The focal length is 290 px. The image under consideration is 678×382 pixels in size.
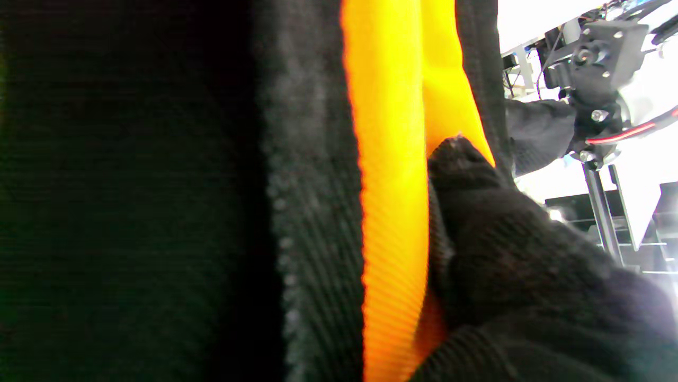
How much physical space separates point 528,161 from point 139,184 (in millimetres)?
251

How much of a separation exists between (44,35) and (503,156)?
189 millimetres

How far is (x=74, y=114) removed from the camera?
6.6 centimetres

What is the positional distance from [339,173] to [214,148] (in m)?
0.031

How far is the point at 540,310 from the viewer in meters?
0.068

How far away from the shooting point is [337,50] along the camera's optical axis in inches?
2.80

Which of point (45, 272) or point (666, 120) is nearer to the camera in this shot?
point (45, 272)

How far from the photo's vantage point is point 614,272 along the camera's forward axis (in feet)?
0.222

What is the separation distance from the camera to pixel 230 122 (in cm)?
7.1

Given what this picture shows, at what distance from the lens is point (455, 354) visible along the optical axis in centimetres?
6.6

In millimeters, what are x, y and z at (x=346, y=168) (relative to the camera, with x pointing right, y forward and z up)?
(4, 74, 6)

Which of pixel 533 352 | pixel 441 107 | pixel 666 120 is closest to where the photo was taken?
pixel 533 352

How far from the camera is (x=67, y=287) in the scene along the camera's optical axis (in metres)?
0.063

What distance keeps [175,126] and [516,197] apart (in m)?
0.098

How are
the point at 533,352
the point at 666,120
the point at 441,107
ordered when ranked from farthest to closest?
the point at 666,120 → the point at 441,107 → the point at 533,352

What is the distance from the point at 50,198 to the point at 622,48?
1.050ft

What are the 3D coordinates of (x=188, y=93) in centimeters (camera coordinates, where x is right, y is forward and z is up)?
(-3.5, 7.0, 2.4)

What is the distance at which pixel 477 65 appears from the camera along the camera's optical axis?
162mm

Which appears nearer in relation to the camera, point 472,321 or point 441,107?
point 472,321

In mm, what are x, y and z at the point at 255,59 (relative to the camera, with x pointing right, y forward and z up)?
(-18, 69, 32)

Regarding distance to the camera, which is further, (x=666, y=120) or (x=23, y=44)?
(x=666, y=120)

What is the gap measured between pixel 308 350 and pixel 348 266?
0.023m

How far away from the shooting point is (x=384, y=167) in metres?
0.075
